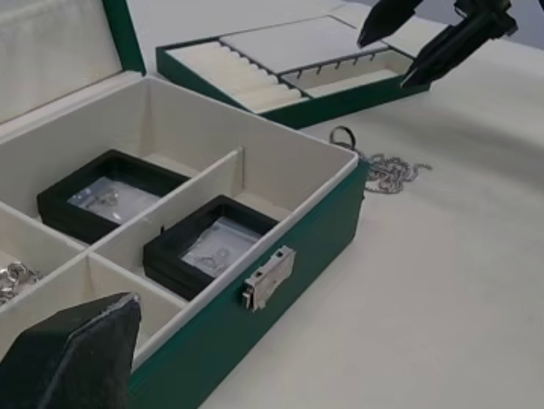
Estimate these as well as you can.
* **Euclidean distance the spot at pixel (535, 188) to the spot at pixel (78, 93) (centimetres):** 32.3
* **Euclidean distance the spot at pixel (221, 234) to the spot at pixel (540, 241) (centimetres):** 20.5
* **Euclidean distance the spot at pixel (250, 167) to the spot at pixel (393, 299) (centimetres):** 12.5
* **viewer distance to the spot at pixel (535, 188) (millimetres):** 432
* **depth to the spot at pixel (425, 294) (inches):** 13.1
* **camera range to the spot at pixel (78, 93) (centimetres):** 38.0
